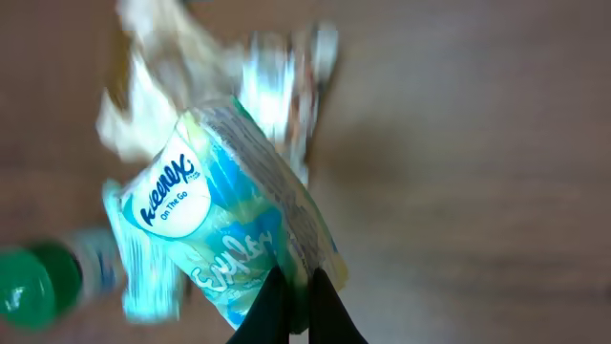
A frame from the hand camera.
* **distance camera to pixel 346,31:** 0.25 meters
* **distance camera to pixel 67,74:** 0.31 meters
* **pixel 319,315 depth:** 0.07 meters
